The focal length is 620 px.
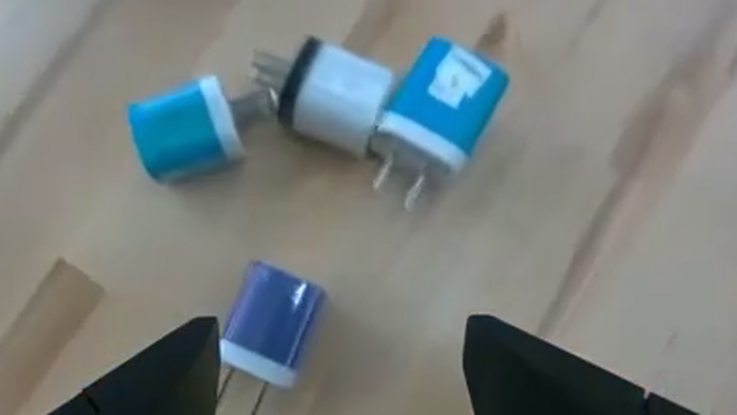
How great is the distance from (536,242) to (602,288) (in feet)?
0.09

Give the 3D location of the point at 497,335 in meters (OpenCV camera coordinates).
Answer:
(0.020, 0.020, 0.098)

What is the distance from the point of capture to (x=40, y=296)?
0.22 metres

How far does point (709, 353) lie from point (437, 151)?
12.3 centimetres

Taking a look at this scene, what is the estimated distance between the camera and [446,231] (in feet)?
0.76

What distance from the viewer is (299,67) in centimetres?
20.7

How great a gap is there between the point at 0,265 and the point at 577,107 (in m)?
0.23

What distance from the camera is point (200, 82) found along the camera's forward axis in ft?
0.67

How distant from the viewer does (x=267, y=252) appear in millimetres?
226

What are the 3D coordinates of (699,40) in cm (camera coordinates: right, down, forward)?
(12.4, -6.3, 25.2)

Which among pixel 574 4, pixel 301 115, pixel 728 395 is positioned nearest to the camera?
pixel 301 115

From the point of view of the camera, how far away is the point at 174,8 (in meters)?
0.24

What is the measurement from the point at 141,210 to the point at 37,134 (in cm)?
5.3

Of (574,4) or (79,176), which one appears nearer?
(79,176)

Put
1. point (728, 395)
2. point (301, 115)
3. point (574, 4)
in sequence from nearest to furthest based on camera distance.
point (301, 115) < point (728, 395) < point (574, 4)

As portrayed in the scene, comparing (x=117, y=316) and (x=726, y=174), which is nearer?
(x=117, y=316)

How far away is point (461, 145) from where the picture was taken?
0.670 ft

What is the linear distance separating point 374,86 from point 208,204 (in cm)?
7.5

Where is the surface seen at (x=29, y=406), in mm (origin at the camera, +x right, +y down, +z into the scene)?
(-125, 73, 210)

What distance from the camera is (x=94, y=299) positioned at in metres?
0.22

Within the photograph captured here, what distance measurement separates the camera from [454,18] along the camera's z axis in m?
0.25

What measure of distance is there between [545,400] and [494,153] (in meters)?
0.17

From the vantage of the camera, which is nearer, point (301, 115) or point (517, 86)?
point (301, 115)
